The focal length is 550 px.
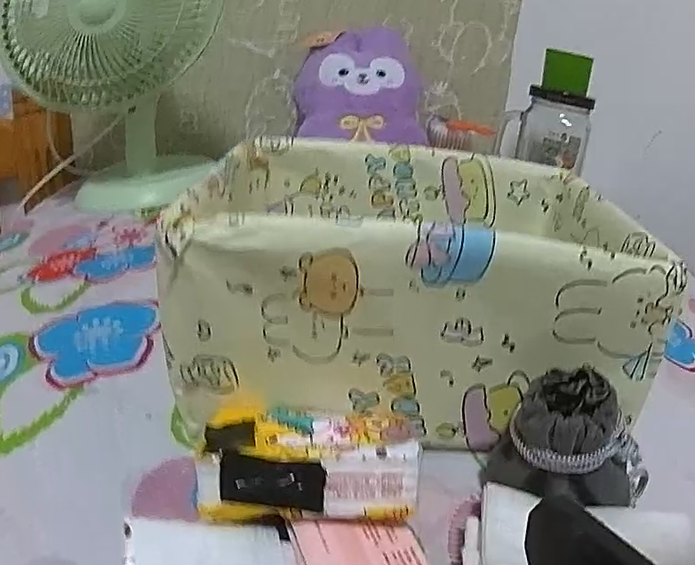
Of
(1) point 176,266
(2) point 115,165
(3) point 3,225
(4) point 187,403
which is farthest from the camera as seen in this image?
(3) point 3,225

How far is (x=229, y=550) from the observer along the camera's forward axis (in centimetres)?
15.3

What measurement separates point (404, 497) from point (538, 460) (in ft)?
0.161

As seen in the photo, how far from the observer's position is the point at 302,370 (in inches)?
7.81

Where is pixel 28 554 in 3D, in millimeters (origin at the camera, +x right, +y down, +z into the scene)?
(-123, 91, 161)

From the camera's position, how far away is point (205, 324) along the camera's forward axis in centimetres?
18.7

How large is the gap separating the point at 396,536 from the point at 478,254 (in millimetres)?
98

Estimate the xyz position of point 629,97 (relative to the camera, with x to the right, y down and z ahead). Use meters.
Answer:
(0.366, -0.279, 0.652)

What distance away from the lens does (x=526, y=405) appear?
0.179 metres

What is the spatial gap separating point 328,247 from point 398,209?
0.154m

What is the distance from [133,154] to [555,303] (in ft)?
1.665

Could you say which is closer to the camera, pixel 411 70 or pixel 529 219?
pixel 529 219

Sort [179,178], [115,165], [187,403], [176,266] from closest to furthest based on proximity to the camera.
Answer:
[176,266], [187,403], [179,178], [115,165]

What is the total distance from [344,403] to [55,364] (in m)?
0.177

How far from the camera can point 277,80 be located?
0.653 meters

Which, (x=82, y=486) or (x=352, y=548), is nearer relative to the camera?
(x=352, y=548)

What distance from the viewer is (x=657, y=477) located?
0.209 meters

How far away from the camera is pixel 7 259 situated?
422 millimetres

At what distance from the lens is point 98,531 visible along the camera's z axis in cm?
17.4

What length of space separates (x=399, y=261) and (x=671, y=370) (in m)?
0.224

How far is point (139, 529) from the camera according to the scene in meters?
0.151

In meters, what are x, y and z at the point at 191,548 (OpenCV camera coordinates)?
(-0.050, 0.079, 0.150)

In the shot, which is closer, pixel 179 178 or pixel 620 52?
pixel 179 178
